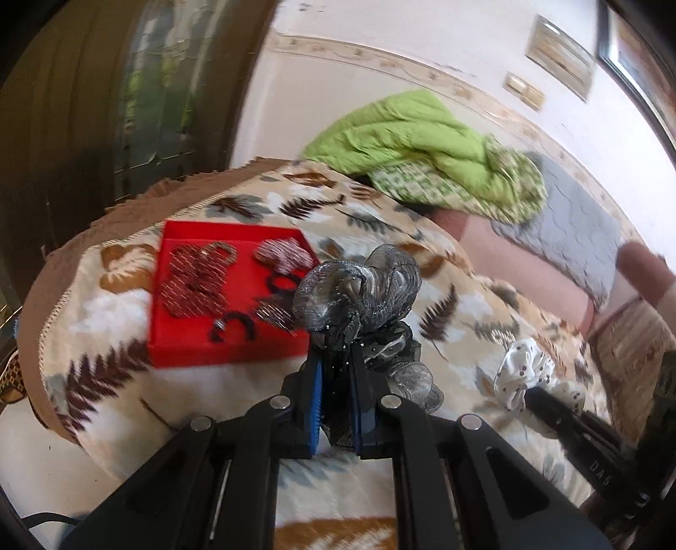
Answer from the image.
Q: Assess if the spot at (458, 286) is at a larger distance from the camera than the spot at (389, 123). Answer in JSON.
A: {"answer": false}
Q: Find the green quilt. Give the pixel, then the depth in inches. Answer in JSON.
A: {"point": [422, 140], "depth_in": 25.5}
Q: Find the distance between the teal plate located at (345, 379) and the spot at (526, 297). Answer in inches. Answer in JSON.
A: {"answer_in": null}
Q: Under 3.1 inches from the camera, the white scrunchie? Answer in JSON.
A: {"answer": false}
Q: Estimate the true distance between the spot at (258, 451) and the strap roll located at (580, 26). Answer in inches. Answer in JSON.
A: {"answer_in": null}
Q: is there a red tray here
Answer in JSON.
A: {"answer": true}
